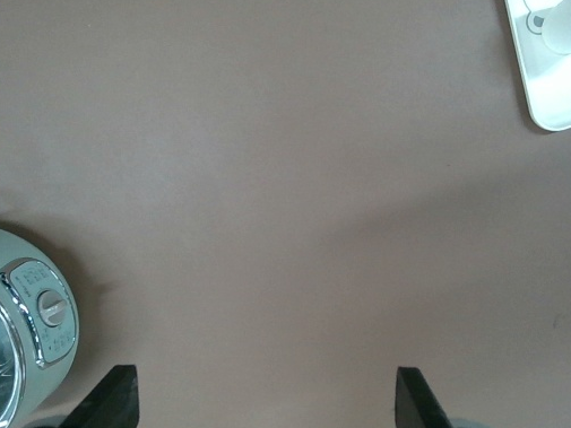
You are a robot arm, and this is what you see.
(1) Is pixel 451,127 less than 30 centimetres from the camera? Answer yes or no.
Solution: no
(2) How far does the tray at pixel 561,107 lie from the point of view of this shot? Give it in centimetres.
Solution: Approximately 52.8 centimetres.
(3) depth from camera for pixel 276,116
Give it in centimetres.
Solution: 53.4 centimetres from the camera.
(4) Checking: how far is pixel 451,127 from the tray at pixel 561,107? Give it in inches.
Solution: The distance is about 5.3 inches.
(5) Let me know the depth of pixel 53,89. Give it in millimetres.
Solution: The camera is 531 millimetres from pixel 53,89.
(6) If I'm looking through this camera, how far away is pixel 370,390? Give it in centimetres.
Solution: Roughly 58.0 centimetres from the viewpoint.
